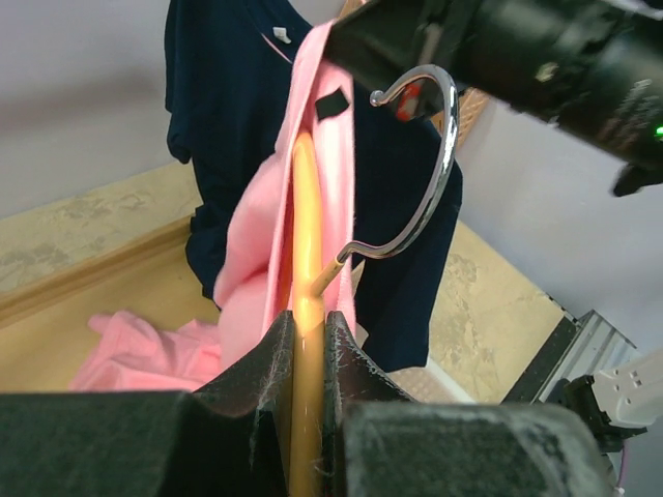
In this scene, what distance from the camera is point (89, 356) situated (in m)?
0.513

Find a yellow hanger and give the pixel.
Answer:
[305, 259]

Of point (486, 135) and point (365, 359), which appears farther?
point (486, 135)

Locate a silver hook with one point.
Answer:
[442, 161]

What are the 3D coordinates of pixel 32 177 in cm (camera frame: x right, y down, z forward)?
(-45.9, -11.2, 60.1)

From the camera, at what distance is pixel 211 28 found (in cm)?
43.5

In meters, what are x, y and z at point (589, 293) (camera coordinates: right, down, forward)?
(0.499, 0.082, 0.786)

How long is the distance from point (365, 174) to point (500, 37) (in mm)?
205

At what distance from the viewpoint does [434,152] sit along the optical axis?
331 millimetres

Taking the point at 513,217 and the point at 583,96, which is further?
the point at 513,217

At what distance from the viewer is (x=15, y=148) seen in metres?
0.557

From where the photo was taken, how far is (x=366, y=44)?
0.242m

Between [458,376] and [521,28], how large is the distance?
562 mm

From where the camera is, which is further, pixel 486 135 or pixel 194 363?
pixel 486 135

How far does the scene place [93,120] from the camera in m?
0.608

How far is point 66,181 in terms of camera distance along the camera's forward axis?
2.109 ft

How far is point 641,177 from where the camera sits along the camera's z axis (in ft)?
0.654

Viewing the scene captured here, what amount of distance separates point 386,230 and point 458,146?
0.530 meters

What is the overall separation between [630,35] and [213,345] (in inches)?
20.31
